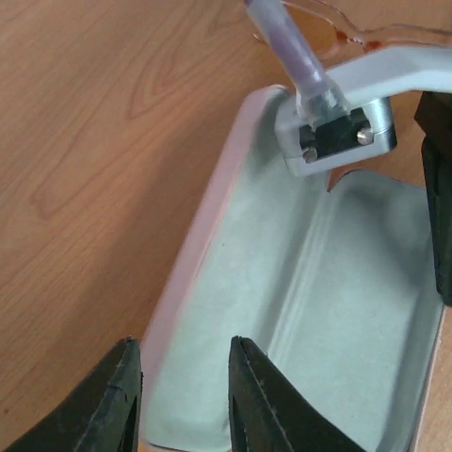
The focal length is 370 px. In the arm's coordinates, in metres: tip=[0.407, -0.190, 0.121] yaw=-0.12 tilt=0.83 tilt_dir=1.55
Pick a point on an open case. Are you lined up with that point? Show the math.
Open case: pixel (332, 283)
Going straight down, the gripper lands at: (199, 368)
Gap right in the image ≈ 0.071 m
Gap up in the image ≈ 0.045 m
Image right, in the arm's axes = (cos(yaw), sin(yaw)) = (cos(-0.12), sin(-0.12)) = (0.993, -0.120)
Image up, in the arm's axes = (-sin(yaw), cos(yaw)) = (0.120, 0.993)
Move = gap right × image right + gap up × image up = 0.071 × (0.993, -0.120) + 0.045 × (0.120, 0.993) = (0.076, 0.036) m
Target = tip + move = (0.407, -0.190) + (0.076, 0.036) = (0.483, -0.154) m
Length of the move = √(0.076² + 0.036²) = 0.084 m
Lined up (within 0.02 m)? 0.084 ≥ 0.02, so no
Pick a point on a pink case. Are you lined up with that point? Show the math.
Pink case: pixel (304, 301)
Going straight down, the gripper lands at: (199, 368)
Gap right in the image ≈ 0.054 m
Gap up in the image ≈ 0.036 m
Image right, in the arm's axes = (cos(yaw), sin(yaw)) = (cos(-0.12), sin(-0.12)) = (0.993, -0.120)
Image up, in the arm's axes = (-sin(yaw), cos(yaw)) = (0.120, 0.993)
Move = gap right × image right + gap up × image up = 0.054 × (0.993, -0.120) + 0.036 × (0.120, 0.993) = (0.058, 0.029) m
Target = tip + move = (0.407, -0.190) + (0.058, 0.029) = (0.465, -0.161) m
Length of the move = √(0.058² + 0.029²) = 0.065 m
Lined up (within 0.02 m)? 0.065 ≥ 0.02, so no
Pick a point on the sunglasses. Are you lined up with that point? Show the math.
Sunglasses: pixel (348, 39)
Going straight down, the gripper lands at: (199, 368)
Gap right in the image ≈ 0.097 m
Gap up in the image ≈ 0.192 m
Image right, in the arm's axes = (cos(yaw), sin(yaw)) = (cos(-0.12), sin(-0.12)) = (0.993, -0.120)
Image up, in the arm's axes = (-sin(yaw), cos(yaw)) = (0.120, 0.993)
Move = gap right × image right + gap up × image up = 0.097 × (0.993, -0.120) + 0.192 × (0.120, 0.993) = (0.119, 0.179) m
Target = tip + move = (0.407, -0.190) + (0.119, 0.179) = (0.526, -0.011) m
Length of the move = √(0.119² + 0.179²) = 0.215 m
Lined up (within 0.02 m)? 0.215 ≥ 0.02, so no
